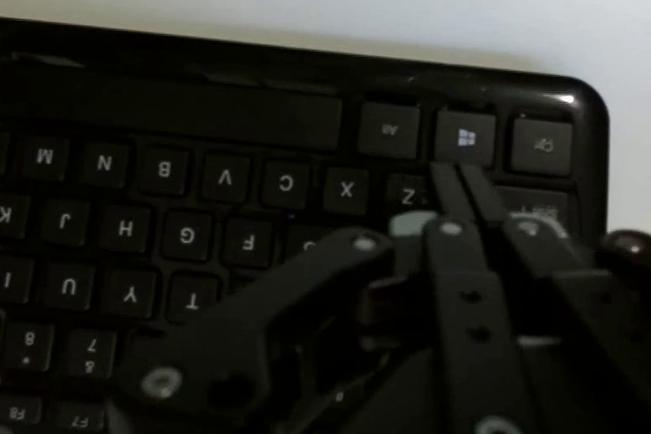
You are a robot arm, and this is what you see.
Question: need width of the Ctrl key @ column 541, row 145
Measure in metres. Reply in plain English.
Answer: For the Ctrl key @ column 541, row 145, the width is 0.019 metres.

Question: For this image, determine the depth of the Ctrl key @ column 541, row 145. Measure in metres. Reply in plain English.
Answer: The range from the camera to the Ctrl key @ column 541, row 145 is 0.188 metres.

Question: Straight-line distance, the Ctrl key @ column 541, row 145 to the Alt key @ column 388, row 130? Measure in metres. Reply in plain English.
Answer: The Euclidean distance from the Ctrl key @ column 541, row 145 to the Alt key @ column 388, row 130 measures 0.047 metres.

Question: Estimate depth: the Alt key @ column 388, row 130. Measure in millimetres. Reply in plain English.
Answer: Relative to the camera, the Alt key @ column 388, row 130 sits at a depth of 190 millimetres.

